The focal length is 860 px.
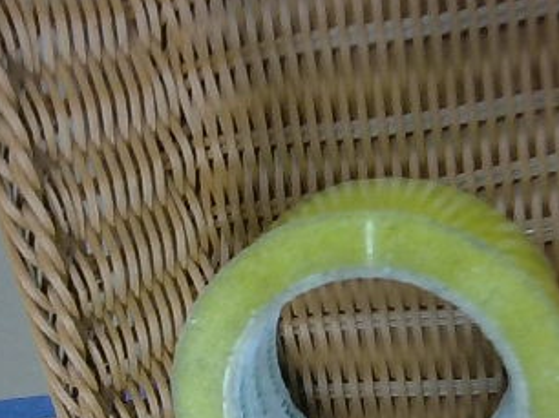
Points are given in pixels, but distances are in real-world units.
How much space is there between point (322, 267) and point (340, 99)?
7.5 centimetres

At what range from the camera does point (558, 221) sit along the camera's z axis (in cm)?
26.5

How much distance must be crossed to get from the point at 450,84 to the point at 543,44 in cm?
3.0

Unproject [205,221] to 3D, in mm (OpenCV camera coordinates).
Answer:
(-24, 4, 286)

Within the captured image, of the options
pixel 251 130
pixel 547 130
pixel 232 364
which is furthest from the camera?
pixel 251 130

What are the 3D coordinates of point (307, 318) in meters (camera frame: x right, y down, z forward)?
(0.010, 0.038, 0.297)

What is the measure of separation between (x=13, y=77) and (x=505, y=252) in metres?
0.134

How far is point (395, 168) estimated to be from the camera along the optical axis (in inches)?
10.85

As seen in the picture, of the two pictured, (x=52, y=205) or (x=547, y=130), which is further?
(x=547, y=130)

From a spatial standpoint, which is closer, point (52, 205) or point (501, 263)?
point (501, 263)

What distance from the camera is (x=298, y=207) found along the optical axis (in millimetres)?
245

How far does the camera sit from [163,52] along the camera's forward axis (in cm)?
27.9

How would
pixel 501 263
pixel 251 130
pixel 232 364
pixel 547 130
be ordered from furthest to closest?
pixel 251 130, pixel 547 130, pixel 232 364, pixel 501 263

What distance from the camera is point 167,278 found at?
0.273m

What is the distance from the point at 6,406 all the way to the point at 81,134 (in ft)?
0.539

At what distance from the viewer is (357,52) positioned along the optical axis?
0.271 meters

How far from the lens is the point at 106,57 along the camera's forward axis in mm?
258

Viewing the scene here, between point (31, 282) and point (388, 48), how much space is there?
12.7 centimetres

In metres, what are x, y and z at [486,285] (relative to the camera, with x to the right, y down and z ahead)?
(0.052, 0.019, 0.210)

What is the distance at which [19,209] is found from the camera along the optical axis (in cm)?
23.5

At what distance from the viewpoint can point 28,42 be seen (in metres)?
0.234

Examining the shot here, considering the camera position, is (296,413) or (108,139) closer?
(108,139)

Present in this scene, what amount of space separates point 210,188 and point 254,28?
0.174 feet
